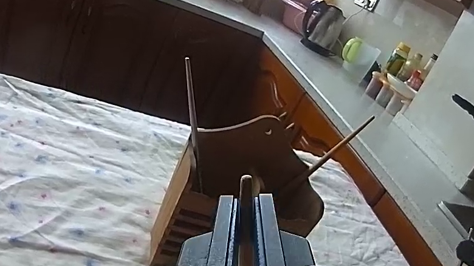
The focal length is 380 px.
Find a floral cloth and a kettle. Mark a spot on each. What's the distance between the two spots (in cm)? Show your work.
Floral cloth: at (21, 194), depth ≈ 36.3 cm
Kettle: at (321, 19), depth ≈ 162.5 cm
Difference across the image ≈ 78.8 cm
Depth difference = 162.5 - 36.3 = 126.2 cm
Straight-line distance = √(difference across the image² + depth difference²) = √(78.8² + 126.2²) = 148.8 cm
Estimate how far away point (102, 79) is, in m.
1.434
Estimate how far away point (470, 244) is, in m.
0.262
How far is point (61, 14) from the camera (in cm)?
125.7
